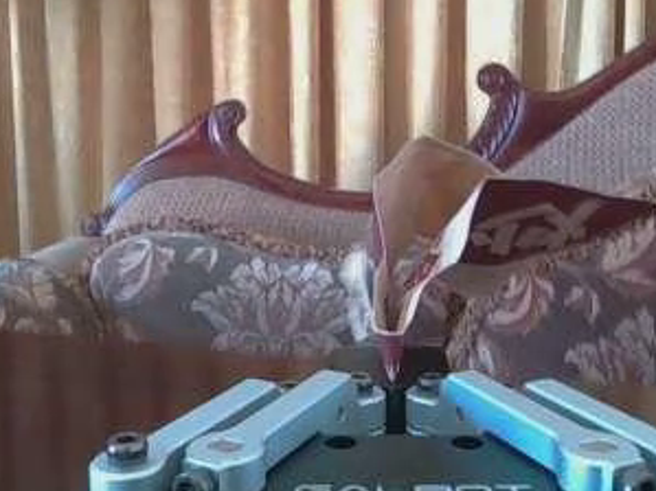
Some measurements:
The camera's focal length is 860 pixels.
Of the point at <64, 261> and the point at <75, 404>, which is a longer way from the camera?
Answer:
point at <64, 261>
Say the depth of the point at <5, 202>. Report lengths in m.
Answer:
2.62
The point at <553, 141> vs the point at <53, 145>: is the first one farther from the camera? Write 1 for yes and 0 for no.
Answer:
0
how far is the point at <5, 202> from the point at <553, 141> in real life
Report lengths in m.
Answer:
1.72
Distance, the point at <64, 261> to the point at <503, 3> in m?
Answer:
1.21
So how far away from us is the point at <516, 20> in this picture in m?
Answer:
2.10
